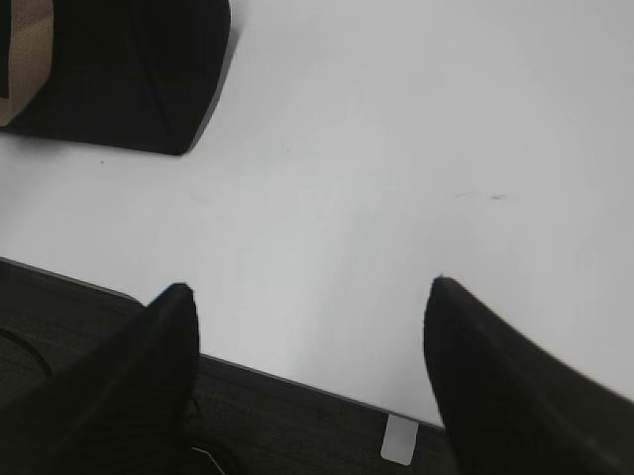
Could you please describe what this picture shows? A mostly bare white surface seen from above, with a dark object at the upper left, two dark gripper fingers at the bottom and a dark floor beyond the edge.
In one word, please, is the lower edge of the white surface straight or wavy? Straight
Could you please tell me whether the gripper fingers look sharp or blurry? Rather blurry
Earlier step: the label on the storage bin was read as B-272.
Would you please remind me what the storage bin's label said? B-272
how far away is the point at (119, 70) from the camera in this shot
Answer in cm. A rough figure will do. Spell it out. Thirty-three centimetres
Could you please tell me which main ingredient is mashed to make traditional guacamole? Avocado
